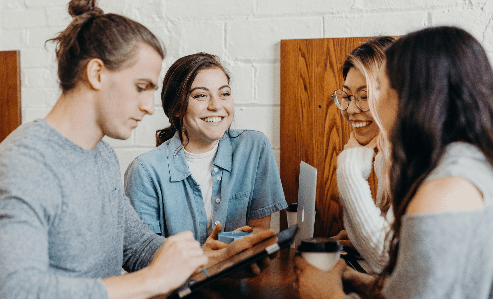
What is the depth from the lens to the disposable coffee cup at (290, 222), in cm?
130.8
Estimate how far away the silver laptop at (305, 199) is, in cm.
102.1
